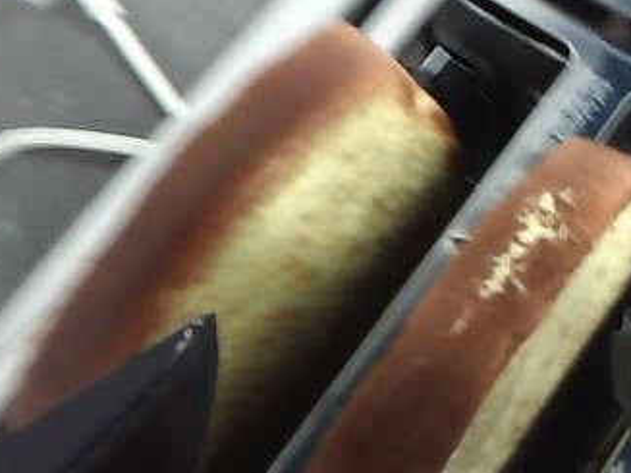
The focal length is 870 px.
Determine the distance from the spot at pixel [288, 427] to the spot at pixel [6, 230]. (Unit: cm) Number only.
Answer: 26.5
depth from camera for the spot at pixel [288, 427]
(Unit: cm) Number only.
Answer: 19.3
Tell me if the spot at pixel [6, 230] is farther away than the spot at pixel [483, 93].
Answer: Yes
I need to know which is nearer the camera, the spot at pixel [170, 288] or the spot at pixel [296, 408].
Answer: spot at pixel [170, 288]
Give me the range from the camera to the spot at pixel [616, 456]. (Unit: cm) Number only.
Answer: 17.2
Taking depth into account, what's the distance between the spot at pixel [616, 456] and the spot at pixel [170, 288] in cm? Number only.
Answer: 9.3
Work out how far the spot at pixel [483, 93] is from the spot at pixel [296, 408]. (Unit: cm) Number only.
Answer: 8.8
